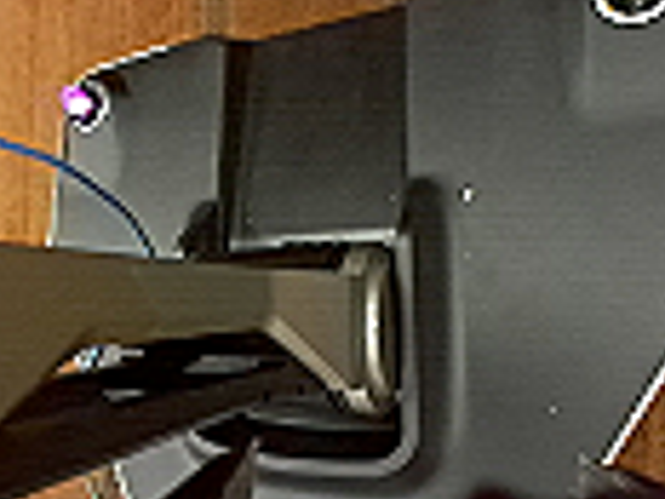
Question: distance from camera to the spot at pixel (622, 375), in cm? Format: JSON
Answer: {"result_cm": 34.3}

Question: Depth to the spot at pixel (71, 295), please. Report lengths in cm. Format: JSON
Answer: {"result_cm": 16.3}

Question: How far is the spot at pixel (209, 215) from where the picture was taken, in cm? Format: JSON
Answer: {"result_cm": 49.3}

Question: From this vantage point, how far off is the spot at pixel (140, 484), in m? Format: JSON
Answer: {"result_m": 0.489}

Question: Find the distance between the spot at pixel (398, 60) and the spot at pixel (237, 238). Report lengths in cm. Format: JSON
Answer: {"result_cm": 22.4}

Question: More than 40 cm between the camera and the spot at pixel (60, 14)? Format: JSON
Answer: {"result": true}

